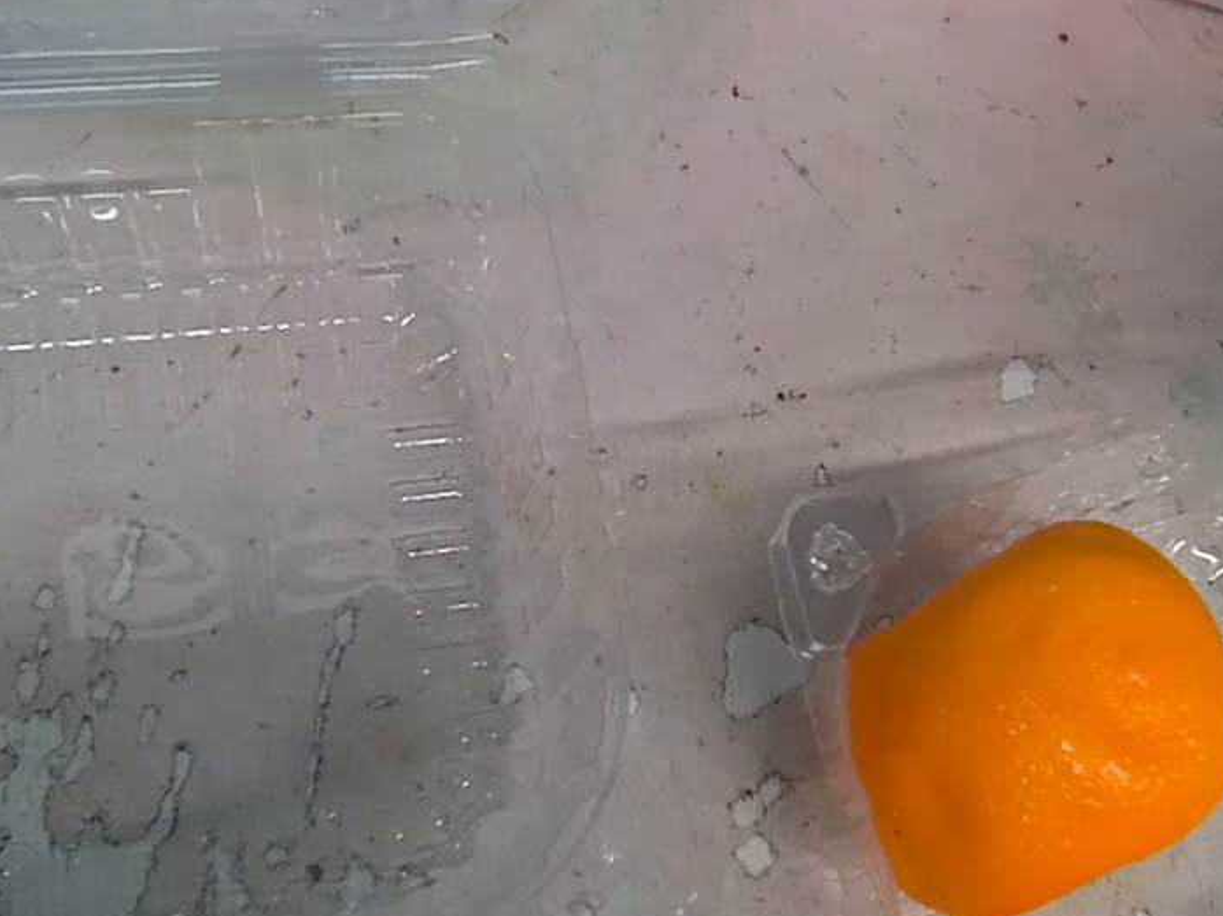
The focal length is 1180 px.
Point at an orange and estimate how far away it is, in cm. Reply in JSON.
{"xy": [1039, 703], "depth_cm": 19.8}
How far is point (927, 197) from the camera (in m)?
0.306
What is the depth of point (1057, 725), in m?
0.196
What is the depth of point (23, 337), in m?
0.248
